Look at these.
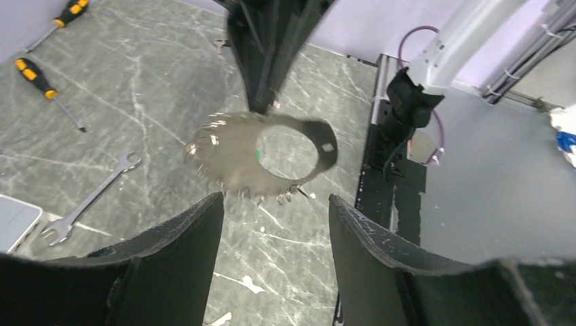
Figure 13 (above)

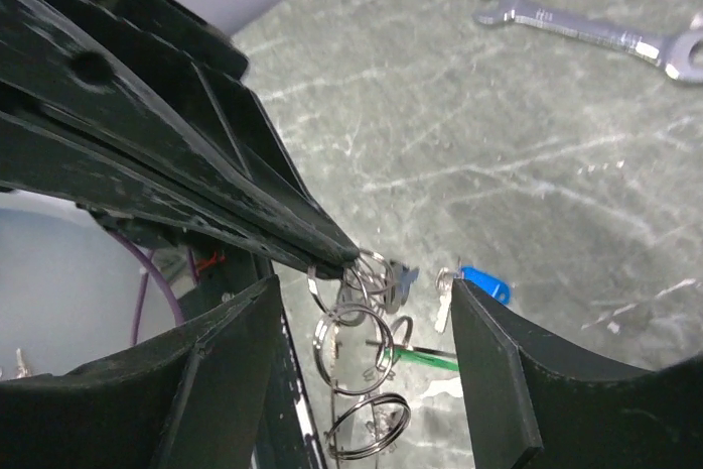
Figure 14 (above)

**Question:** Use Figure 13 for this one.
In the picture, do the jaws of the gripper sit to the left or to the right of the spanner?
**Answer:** Right

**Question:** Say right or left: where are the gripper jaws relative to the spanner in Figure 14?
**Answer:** Left

